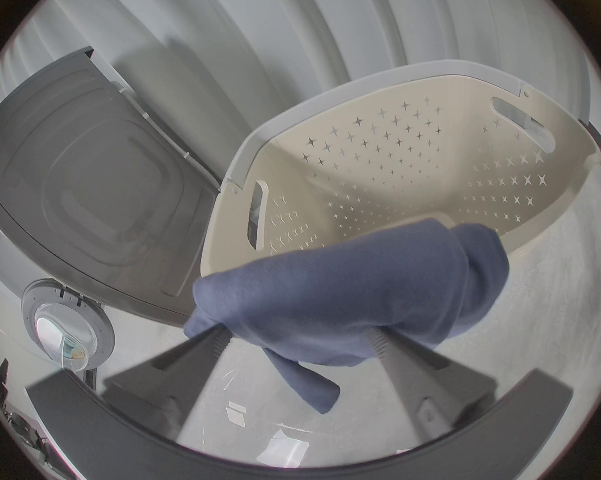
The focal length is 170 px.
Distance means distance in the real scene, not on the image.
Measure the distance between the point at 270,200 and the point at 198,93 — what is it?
0.494 m

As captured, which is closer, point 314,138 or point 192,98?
point 314,138

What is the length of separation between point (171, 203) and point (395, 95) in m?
0.464

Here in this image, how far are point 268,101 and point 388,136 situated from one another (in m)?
0.368

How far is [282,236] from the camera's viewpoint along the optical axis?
0.779 feet

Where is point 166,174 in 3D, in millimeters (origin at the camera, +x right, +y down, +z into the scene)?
(-305, -149, 311)

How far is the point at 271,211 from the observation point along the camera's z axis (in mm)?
228

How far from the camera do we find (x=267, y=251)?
18.9cm

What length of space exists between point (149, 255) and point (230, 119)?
0.479 metres

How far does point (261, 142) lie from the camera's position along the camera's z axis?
227mm

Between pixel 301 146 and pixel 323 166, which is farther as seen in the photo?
pixel 323 166

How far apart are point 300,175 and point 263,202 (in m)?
0.102

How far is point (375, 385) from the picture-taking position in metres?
0.263

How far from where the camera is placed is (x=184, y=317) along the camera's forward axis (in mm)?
290

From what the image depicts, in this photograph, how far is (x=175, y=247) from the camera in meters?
0.310

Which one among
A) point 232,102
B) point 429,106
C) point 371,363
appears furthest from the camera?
point 232,102

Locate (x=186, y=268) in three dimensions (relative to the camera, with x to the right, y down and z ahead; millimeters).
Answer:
(-246, 62, 324)

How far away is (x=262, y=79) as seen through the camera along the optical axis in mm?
358

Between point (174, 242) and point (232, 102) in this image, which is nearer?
point (174, 242)

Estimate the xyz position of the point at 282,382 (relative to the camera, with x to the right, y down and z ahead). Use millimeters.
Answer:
(-40, 349, 343)

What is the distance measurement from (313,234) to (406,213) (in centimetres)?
24.9

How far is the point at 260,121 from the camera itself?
41.9 cm

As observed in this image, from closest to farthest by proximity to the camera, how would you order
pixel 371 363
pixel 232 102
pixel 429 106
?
1. pixel 429 106
2. pixel 371 363
3. pixel 232 102
